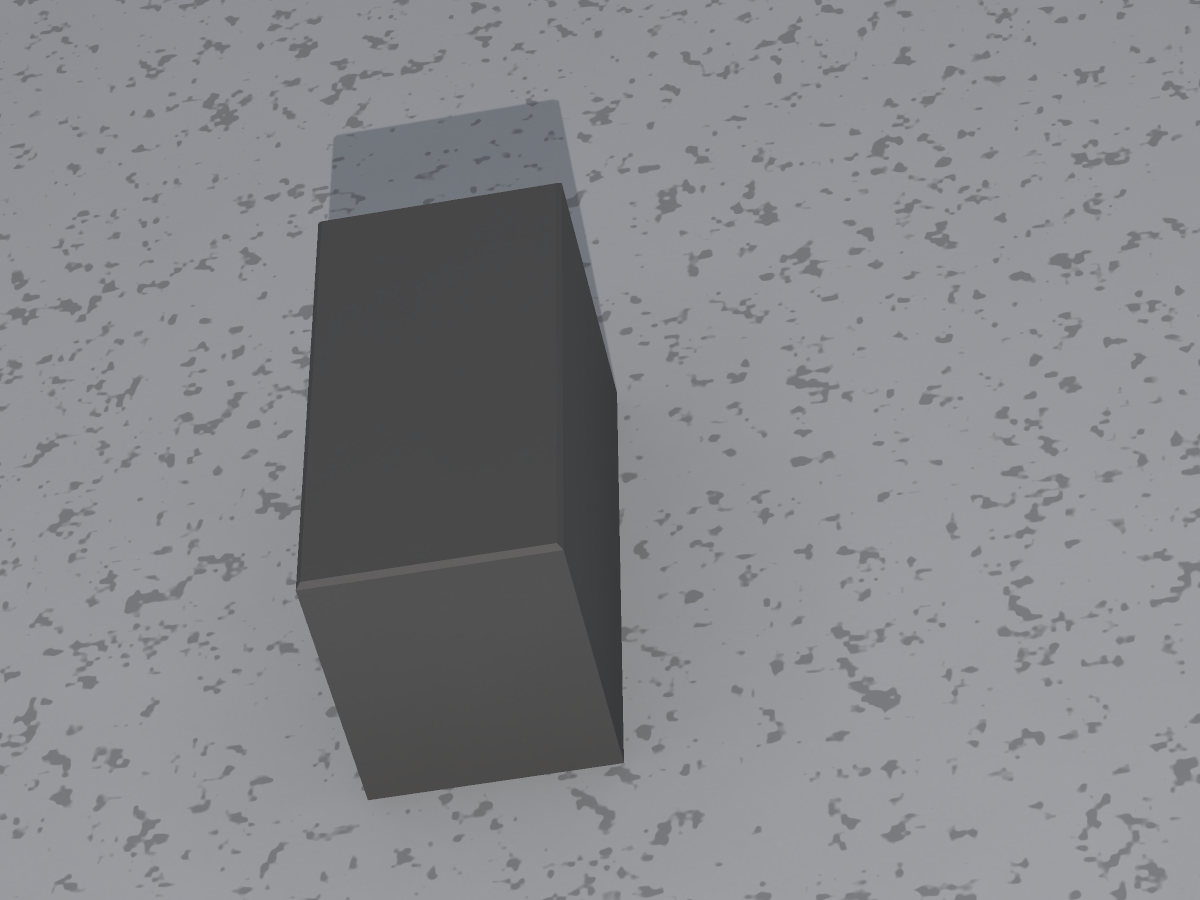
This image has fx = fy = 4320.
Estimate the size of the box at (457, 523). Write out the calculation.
Physical size ≈ 9.4 cm
Opposite edges: (451, 200), (462, 786)
Size in the image = √((462 - 451)² + (786 - 200)²) = 586 px
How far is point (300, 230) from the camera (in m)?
0.750
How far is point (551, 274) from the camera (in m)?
0.655
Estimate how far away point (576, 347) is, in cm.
65.9
